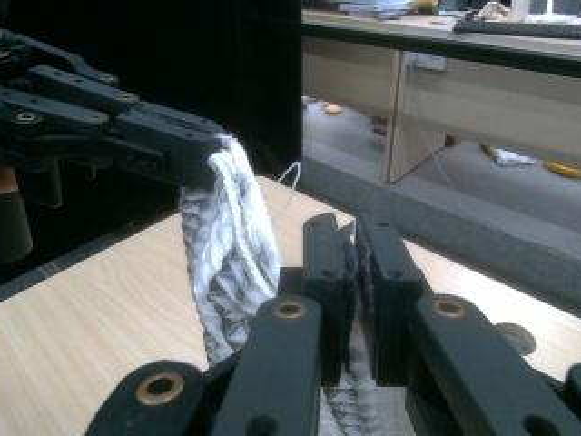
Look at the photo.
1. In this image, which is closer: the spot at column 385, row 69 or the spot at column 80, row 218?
spot at column 80, row 218
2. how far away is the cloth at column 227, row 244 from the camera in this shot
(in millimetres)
112
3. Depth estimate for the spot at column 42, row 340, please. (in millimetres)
492
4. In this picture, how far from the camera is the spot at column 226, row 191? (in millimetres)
134
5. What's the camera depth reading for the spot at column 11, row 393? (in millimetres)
436
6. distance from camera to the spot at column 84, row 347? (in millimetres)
480
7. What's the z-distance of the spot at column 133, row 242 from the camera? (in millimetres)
638
